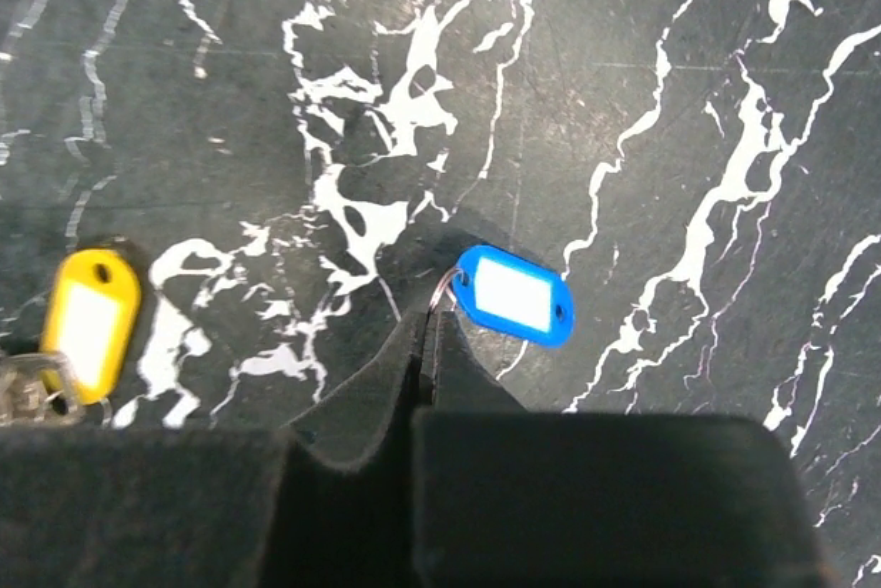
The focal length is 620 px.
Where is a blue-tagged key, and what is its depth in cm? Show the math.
Location: (511, 294)
Opposite edges: (501, 331), (527, 262)
Size in the image = √((527 − 501)² + (331 − 262)²) = 74 px
Real size ≈ 2.1 cm
Distance = focal length × real size ÷ size in the image = 620 × 2.1 ÷ 74 = 17.6 cm
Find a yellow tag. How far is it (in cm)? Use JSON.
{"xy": [96, 291], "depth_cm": 16.4}
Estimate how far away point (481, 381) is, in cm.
9.6
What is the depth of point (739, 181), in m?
0.188
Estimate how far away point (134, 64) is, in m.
0.159
